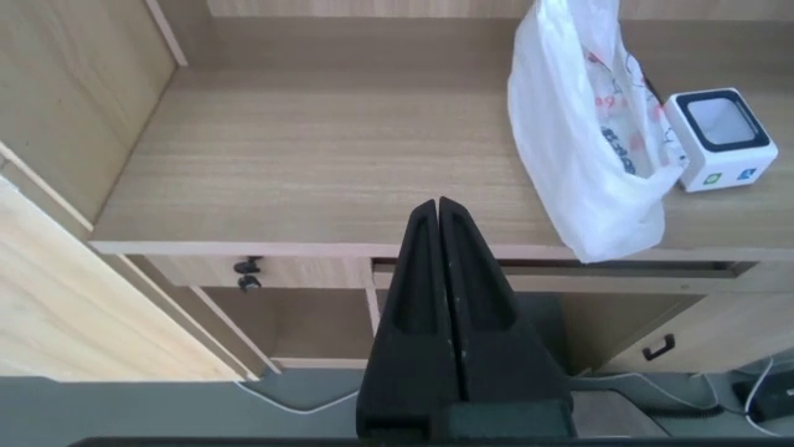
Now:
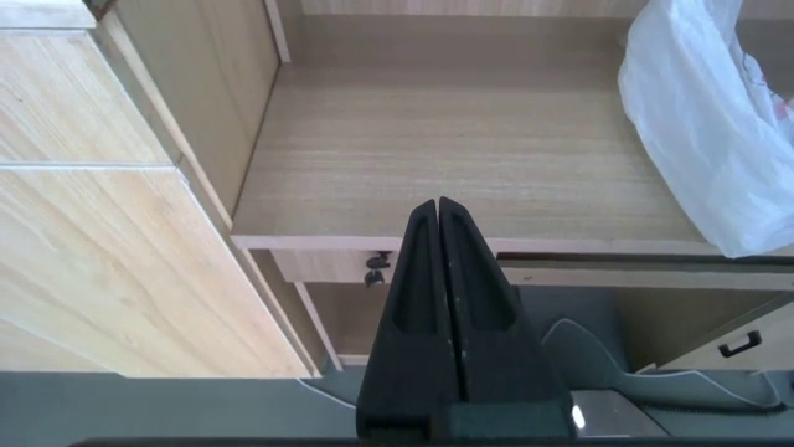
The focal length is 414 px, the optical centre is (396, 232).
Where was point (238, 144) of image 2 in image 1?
[105, 149]
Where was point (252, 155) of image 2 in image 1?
[128, 160]
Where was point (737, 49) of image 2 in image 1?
[619, 50]
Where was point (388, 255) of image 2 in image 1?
[258, 260]
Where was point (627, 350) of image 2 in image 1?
[566, 354]
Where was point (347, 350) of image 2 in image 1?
[281, 353]
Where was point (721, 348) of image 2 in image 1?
[644, 351]
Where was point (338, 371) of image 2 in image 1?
[276, 374]
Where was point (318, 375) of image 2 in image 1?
[253, 378]
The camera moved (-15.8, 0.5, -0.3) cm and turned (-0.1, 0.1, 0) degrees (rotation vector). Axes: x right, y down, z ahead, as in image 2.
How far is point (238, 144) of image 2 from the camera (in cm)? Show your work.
In image 1: (105, 149)
Lens distortion: small
With the camera's turn undone = (105, 149) rotated by (0.1, -0.1, 0) degrees = (104, 148)
Disparity in x = 104 - 238 = -134 px
Pixels from centre = 104 - 396 = -292 px
Depth = (focal length · move right - pixels from centre · move ahead) / disparity = (414 · (-15.8) - (-292) · (-0.3)) / (-134) = (-6541.2 - 87.6) / (-134) = -6628.8 / (-134) = 49.5 cm
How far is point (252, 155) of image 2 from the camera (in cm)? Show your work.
In image 1: (128, 160)
Lens distortion: small
With the camera's turn undone = (128, 160) rotated by (0.1, -0.1, 0) degrees = (127, 159)
Disparity in x = 127 - 252 = -125 px
Pixels from centre = 127 - 396 = -269 px
Depth = (focal length · move right - pixels from centre · move ahead) / disparity = (414 · (-15.8) - (-269) · (-0.3)) / (-125) = (-6541.2 - 80.7) / (-125) = -6621.9 / (-125) = 53.0 cm
